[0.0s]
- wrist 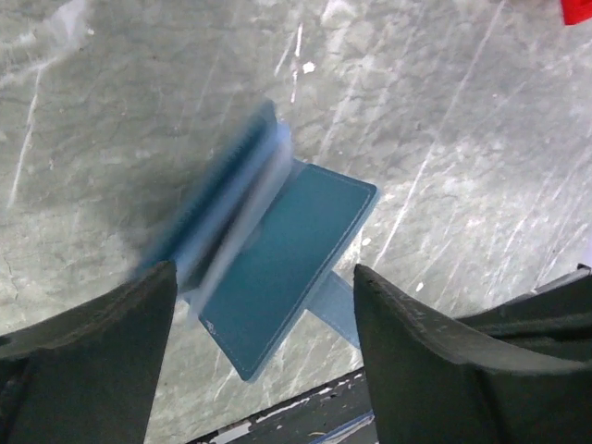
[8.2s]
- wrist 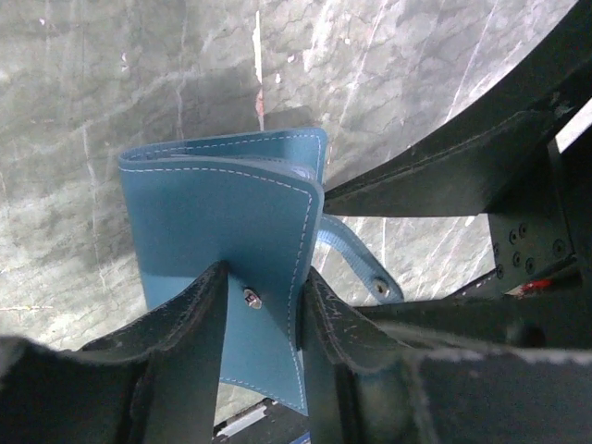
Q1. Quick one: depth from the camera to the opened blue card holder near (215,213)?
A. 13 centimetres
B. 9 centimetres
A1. A

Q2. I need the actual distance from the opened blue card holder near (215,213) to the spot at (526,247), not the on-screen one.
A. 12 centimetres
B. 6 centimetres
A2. A

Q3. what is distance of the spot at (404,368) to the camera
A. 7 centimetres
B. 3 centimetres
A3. B

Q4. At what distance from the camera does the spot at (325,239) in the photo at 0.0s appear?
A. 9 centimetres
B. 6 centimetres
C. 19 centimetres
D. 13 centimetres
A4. C

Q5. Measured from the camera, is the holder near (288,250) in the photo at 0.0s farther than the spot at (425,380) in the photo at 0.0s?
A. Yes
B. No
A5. A

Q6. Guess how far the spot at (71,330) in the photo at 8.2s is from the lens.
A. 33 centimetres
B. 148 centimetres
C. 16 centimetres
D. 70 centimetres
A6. C

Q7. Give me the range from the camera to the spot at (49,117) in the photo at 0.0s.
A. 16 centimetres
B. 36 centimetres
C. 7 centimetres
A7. A

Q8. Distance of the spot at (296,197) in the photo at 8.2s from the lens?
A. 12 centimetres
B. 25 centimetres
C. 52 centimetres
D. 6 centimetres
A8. A

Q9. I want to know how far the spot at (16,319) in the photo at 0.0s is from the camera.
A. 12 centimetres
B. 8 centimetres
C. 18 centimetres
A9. C

